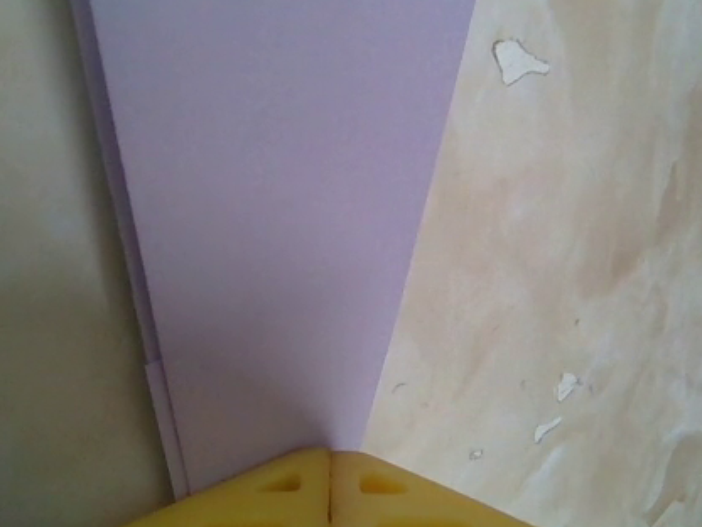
> Check whether the point at <675, 247> lies at a greater depth than the point at <326, 244>.
yes
> What's the distance from my viewpoint to the point at <564, 453>?
15.2 centimetres
> i need the depth for the point at <328, 421>
9.2 centimetres
> Along the viewing direction, how far away is the point at <351, 211>?
8.6 centimetres
> Camera distance of the point at <86, 12>?
5.9 centimetres
> What distance is the point at <419, 507> from the camera at?
7.6 centimetres
